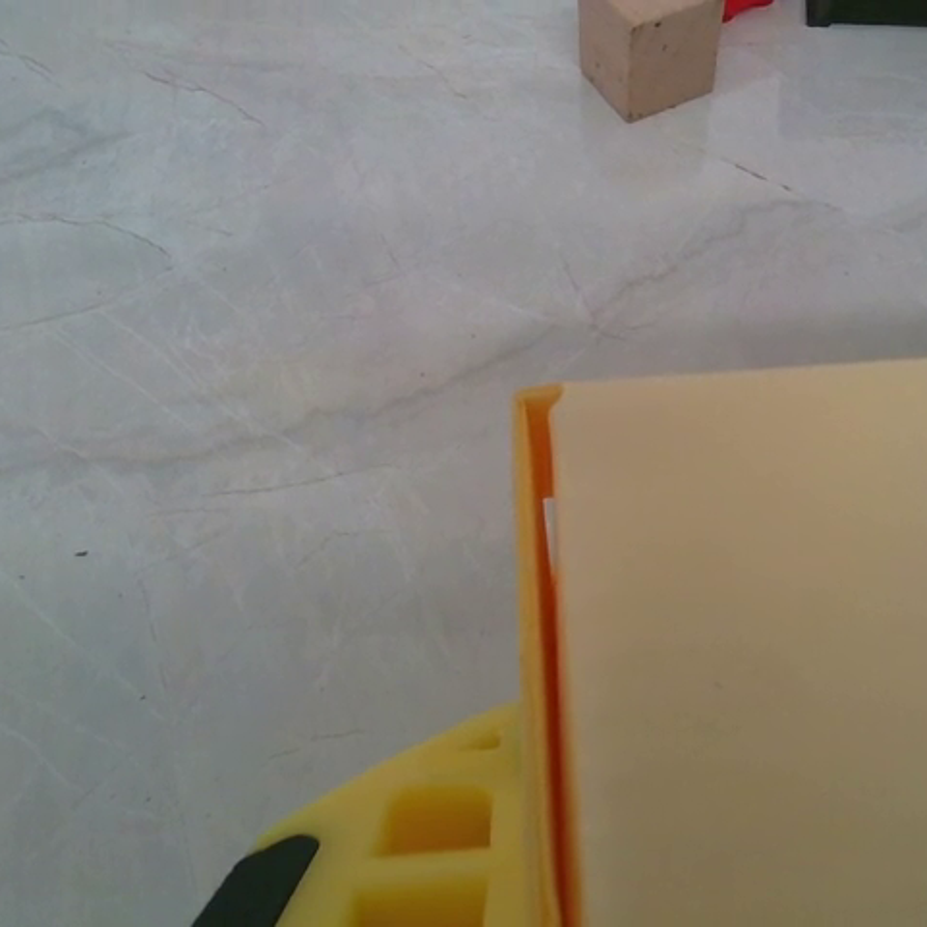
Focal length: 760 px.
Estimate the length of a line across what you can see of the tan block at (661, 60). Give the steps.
True size: about 4.0 cm
Endpoints: (580, 60), (715, 60)
Size in the image = 715 - 580 = 135 px
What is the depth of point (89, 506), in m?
0.168
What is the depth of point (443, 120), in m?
0.226
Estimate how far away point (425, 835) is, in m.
0.070
